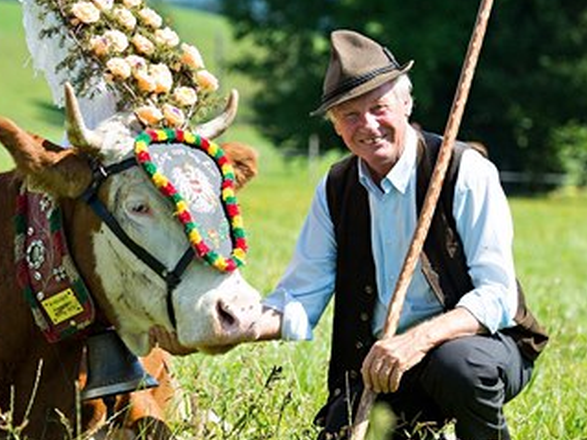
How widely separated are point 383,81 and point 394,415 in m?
1.31

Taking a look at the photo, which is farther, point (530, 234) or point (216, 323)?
point (530, 234)

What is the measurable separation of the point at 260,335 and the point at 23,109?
6443 cm

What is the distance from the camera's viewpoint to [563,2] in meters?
34.3

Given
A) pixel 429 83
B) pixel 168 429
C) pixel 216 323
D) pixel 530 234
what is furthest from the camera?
pixel 429 83

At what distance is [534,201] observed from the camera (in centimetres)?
3144

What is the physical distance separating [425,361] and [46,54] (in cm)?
223

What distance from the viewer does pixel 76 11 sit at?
15.6 feet

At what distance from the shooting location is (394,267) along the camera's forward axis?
14.9 ft

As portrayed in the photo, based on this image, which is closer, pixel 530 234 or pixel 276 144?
pixel 530 234

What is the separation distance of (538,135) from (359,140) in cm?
3351

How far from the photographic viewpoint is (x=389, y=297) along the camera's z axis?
15.0ft

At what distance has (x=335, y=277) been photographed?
185 inches

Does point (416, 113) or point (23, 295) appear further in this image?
point (416, 113)

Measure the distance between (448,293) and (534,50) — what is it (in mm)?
30712

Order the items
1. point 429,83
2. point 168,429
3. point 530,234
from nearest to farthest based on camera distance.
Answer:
point 168,429, point 530,234, point 429,83

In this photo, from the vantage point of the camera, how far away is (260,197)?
25295mm

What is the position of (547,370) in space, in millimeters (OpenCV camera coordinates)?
(1349, 803, 6271)

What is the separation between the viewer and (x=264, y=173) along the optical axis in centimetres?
4103

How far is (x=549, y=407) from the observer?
5.32m

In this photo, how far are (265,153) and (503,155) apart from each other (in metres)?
17.6

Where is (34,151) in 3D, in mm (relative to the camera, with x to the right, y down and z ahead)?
(-891, -234, 3950)

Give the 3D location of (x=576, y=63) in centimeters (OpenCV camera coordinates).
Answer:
(784, -434, 3270)
